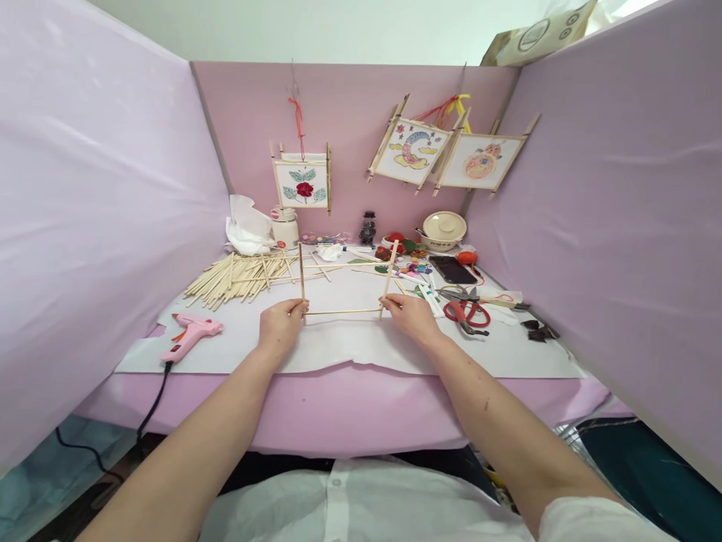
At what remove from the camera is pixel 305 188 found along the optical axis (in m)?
0.619

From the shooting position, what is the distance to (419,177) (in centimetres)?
62.5

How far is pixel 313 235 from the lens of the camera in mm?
858

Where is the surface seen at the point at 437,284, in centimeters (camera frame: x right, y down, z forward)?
(19.6, 4.5, 65.0)

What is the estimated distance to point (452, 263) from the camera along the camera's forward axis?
914 mm

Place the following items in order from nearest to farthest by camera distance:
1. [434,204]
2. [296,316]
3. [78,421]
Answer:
1. [296,316]
2. [78,421]
3. [434,204]

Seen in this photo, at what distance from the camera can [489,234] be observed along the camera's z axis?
0.718 meters

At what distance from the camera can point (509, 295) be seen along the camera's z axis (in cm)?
61.5

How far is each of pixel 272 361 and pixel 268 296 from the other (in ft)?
0.832

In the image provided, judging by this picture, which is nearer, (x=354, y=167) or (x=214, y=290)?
(x=214, y=290)

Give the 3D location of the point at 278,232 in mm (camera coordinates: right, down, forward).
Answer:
(-277, -171, 777)

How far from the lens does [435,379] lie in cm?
39.7

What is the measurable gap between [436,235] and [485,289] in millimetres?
285

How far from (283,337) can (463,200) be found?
2.609 ft

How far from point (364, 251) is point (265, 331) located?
522 mm

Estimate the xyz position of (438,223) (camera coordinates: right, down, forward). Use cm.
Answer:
(24.6, -20.3, 81.0)

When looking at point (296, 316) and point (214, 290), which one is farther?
point (214, 290)

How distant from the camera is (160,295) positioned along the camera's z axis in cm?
46.6

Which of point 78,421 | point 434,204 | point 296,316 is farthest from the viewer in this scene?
point 434,204

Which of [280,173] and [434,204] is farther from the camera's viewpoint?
[434,204]

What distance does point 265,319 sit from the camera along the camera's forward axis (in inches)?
14.79

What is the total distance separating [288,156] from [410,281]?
58.0 cm

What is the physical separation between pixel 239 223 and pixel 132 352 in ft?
1.787
